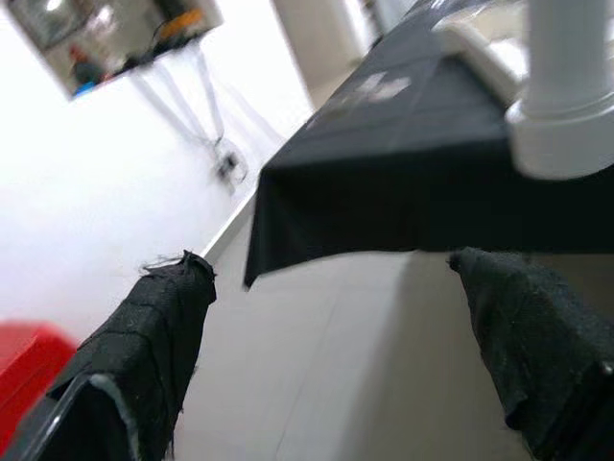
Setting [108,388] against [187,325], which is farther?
[187,325]

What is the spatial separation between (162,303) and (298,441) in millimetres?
1015

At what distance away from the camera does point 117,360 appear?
0.204ft

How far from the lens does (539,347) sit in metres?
0.069

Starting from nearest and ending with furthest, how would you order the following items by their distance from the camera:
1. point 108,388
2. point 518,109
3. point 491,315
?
point 108,388 → point 491,315 → point 518,109

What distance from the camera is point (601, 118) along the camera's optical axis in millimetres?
179

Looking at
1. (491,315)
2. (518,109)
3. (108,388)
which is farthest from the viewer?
(518,109)

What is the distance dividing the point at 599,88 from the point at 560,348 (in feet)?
0.521

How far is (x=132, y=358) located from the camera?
0.064m

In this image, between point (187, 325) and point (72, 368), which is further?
point (187, 325)

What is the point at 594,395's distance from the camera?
0.060 metres

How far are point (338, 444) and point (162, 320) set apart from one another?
38.10 inches

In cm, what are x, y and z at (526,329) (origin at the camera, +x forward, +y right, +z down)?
(7.2, 4.0, 1.9)

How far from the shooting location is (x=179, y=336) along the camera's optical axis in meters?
0.081

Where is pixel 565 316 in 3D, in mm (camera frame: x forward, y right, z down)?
(66, 43, 15)

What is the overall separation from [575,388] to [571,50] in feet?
0.531

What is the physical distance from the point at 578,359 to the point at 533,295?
0.014 meters

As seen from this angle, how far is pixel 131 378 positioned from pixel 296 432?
1.039 meters

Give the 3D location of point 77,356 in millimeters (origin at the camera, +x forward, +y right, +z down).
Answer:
(63, -38, 21)

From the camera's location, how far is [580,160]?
0.192 m

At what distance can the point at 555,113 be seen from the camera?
0.183m

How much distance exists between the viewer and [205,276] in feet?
0.326

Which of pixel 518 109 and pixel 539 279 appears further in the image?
pixel 518 109
